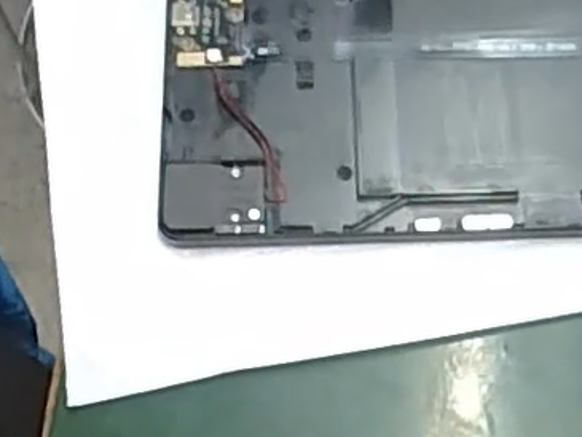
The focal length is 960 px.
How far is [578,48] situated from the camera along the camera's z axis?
29.3cm

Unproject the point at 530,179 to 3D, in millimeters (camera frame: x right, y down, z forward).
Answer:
(71, -12, 280)

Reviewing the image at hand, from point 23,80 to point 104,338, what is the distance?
3.090 ft

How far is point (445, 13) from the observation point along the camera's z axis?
0.997 feet

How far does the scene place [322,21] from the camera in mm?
306

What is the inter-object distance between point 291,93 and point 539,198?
0.082m

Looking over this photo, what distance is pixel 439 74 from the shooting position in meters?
0.293

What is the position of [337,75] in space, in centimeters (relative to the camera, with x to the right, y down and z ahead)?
(1.4, -4.4, 29.7)

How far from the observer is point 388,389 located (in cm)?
25.8

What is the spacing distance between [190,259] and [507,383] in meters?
0.096

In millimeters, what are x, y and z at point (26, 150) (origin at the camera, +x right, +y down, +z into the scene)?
(-307, -78, 1139)

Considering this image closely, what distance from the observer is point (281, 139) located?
0.289 meters

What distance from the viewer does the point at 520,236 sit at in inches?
10.67

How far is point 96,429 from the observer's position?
0.260 meters

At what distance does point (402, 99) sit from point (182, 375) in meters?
0.106

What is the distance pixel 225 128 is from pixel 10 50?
0.926 meters

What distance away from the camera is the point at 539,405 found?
0.839ft

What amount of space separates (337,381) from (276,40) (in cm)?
11.0
